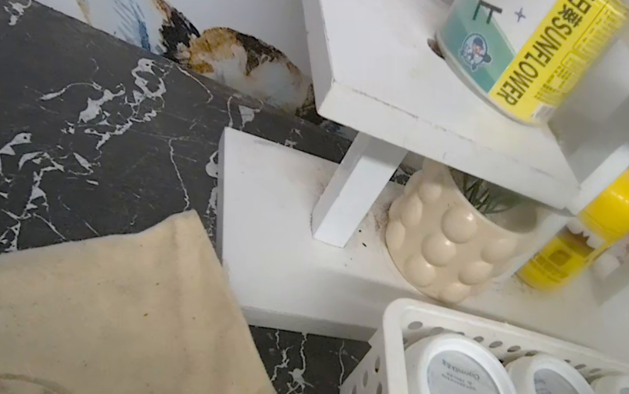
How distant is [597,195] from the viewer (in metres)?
0.356

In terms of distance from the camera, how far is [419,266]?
0.360m

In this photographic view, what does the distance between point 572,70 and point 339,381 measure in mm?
211

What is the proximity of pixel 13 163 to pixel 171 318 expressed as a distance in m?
0.125

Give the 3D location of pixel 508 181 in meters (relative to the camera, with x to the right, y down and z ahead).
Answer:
(0.095, -0.007, 0.243)

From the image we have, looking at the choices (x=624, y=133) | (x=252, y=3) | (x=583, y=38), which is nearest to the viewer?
(x=583, y=38)

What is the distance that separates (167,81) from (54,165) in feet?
0.426

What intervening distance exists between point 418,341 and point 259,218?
14.4cm

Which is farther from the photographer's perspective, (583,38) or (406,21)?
(406,21)

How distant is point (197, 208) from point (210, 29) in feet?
0.563

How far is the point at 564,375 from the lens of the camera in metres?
0.273

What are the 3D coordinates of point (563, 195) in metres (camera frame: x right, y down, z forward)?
(0.130, -0.001, 0.254)

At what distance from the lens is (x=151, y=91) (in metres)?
0.417

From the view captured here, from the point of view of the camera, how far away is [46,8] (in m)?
0.431

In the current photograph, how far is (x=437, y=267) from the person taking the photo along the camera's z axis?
35.4cm

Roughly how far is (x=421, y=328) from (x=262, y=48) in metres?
0.288

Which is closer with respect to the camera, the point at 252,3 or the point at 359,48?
the point at 359,48

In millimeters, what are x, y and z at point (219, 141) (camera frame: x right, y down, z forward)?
(-68, -37, 412)

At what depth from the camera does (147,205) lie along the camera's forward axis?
34.0 cm

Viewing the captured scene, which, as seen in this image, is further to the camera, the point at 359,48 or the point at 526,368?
the point at 526,368

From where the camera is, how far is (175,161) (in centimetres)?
37.7

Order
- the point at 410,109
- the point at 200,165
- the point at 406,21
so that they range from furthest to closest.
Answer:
the point at 200,165 > the point at 406,21 > the point at 410,109

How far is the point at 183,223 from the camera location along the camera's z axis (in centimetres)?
32.3
